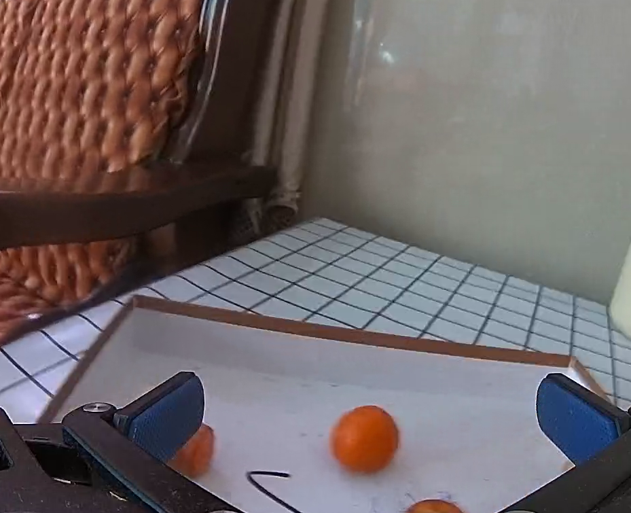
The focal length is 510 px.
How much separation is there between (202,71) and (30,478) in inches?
25.34

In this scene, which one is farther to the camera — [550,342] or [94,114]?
[94,114]

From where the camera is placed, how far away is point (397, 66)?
2.278 ft

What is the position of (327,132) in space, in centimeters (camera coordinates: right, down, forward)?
(1.7, -19.1, 77.1)

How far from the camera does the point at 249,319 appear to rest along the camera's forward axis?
0.349 metres

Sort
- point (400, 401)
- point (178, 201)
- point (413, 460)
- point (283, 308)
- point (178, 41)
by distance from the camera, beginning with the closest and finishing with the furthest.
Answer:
point (413, 460)
point (400, 401)
point (283, 308)
point (178, 201)
point (178, 41)

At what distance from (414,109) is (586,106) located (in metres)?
0.244

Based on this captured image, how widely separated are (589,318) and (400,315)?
248mm

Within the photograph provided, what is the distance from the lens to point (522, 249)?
663 millimetres

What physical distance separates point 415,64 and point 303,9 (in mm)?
185

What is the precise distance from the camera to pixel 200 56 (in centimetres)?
63.2

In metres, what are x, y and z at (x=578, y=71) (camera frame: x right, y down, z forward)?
(0.341, -0.247, 0.574)

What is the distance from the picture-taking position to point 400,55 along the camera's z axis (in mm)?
688

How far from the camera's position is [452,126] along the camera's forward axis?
26.64 inches

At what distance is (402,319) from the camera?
19.03 inches

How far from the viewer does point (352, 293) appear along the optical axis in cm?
52.4

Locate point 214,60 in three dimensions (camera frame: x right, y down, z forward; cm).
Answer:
(-13.7, -25.6, 62.7)

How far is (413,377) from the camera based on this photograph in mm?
353

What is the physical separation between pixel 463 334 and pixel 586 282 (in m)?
0.280

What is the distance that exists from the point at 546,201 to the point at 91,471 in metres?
0.666

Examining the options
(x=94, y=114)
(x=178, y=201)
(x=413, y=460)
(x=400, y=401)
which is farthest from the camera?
(x=94, y=114)

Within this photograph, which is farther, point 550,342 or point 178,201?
point 178,201
